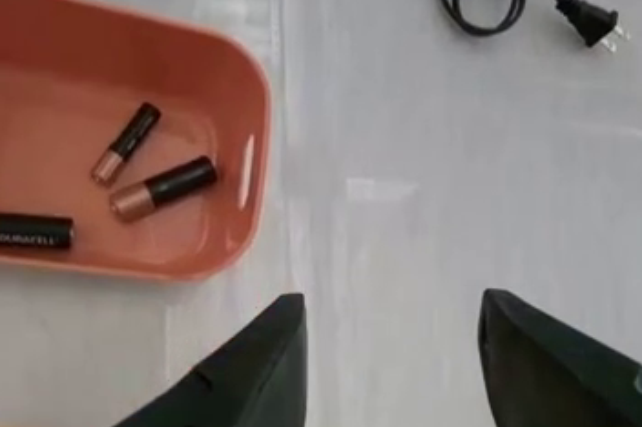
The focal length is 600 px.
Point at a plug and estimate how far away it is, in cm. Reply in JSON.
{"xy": [593, 20], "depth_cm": 37.7}
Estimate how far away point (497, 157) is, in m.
0.351
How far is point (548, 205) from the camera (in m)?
0.357
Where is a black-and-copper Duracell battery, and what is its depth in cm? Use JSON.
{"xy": [176, 183], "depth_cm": 26.8}
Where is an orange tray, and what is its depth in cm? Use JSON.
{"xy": [42, 62], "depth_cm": 25.8}
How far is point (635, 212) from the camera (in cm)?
37.9
